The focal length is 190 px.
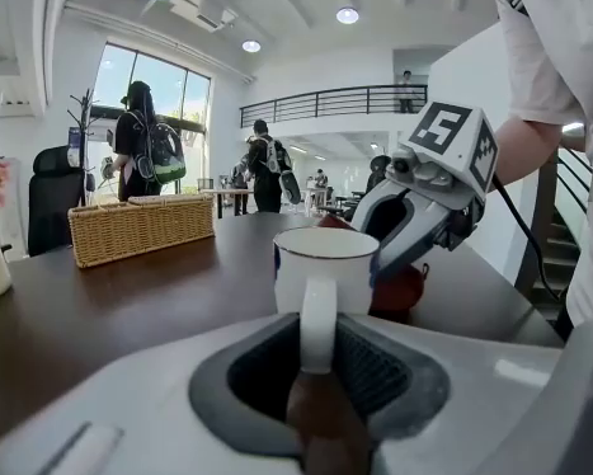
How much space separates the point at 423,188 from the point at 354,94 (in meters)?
5.397

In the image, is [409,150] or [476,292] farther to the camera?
[476,292]

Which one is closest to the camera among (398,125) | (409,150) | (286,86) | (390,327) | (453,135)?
(390,327)

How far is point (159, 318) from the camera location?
17.3cm

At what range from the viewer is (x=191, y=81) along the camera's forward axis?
415.2cm

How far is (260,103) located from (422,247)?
6752 millimetres

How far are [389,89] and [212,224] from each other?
17.552 feet

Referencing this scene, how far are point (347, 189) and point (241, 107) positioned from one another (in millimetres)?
4575

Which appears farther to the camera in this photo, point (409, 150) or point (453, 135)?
point (409, 150)

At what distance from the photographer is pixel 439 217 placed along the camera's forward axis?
0.466ft

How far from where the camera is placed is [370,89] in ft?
12.336

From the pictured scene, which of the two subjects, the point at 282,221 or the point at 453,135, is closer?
the point at 453,135

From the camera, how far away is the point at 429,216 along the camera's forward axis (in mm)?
149

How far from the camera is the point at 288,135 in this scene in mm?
5180

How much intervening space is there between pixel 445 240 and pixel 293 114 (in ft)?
19.442

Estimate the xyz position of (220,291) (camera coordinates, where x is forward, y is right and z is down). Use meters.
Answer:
(0.235, -0.097, 0.070)

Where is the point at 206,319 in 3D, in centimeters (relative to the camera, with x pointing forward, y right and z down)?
(18.2, -9.2, 8.5)

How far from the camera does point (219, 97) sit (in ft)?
15.955

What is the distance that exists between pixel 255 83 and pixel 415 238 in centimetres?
730.9

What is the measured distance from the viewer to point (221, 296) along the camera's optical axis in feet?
0.738

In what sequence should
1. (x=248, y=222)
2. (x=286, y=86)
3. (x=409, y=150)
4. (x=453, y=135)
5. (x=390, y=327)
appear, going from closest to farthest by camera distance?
(x=390, y=327) < (x=453, y=135) < (x=409, y=150) < (x=248, y=222) < (x=286, y=86)

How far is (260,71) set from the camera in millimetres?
4940

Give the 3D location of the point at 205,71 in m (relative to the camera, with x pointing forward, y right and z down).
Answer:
(4.204, -2.841, -4.830)
